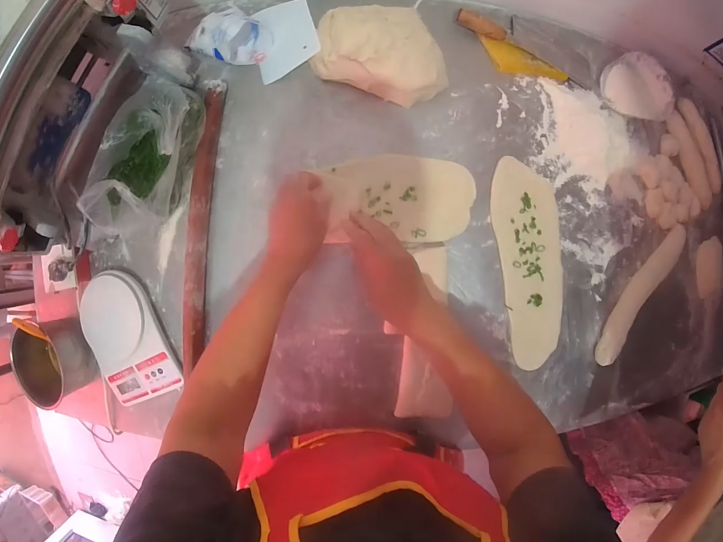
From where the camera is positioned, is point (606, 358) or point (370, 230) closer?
point (370, 230)

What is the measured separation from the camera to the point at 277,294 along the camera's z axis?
0.350 metres

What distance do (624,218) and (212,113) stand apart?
2.380ft

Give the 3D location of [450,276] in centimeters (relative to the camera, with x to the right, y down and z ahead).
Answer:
(13.0, 0.8, 49.7)

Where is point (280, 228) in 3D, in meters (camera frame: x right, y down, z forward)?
(-0.088, -0.047, 0.372)

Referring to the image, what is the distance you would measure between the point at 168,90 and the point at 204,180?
0.148m

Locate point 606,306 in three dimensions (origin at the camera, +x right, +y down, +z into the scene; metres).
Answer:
(0.451, 0.062, 0.521)

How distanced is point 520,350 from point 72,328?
2.407 ft

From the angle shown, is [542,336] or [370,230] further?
[542,336]

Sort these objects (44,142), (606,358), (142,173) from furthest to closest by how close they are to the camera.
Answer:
(606,358), (142,173), (44,142)

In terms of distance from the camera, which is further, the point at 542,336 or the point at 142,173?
the point at 542,336

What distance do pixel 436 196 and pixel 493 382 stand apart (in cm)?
26.8

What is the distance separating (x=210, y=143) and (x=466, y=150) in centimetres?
37.7

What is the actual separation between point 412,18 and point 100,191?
0.502m

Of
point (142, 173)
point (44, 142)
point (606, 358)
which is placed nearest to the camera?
point (44, 142)

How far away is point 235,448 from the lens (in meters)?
0.297

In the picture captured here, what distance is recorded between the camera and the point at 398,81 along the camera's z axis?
17.07 inches

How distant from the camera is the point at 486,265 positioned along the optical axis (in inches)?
19.66

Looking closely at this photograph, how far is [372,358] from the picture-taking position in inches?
19.64

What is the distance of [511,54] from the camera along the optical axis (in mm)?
472

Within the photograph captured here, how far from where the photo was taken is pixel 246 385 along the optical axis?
1.038 ft

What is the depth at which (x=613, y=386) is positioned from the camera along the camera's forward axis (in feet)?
1.737

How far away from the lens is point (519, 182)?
0.490 meters
